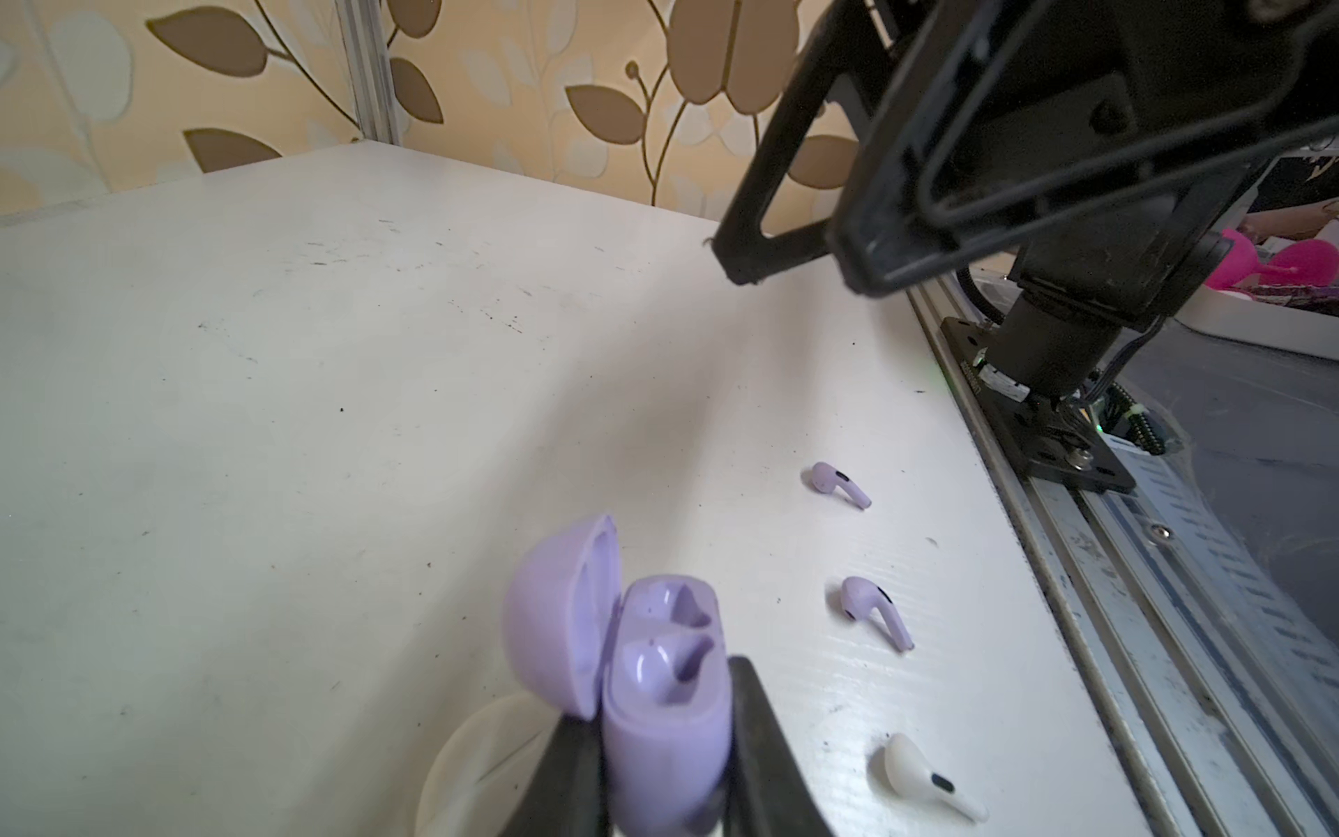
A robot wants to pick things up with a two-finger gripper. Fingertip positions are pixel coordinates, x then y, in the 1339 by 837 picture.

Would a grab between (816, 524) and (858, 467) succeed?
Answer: Yes

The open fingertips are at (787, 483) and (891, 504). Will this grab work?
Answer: No

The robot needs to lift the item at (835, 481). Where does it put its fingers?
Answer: [[822, 515], [849, 469]]

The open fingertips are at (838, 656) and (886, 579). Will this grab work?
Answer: Yes

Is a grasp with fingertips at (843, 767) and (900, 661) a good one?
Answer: No

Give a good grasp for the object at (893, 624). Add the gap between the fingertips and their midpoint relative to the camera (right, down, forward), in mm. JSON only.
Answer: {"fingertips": [[856, 674], [875, 564]], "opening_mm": 54, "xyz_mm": [81, 76, 192]}

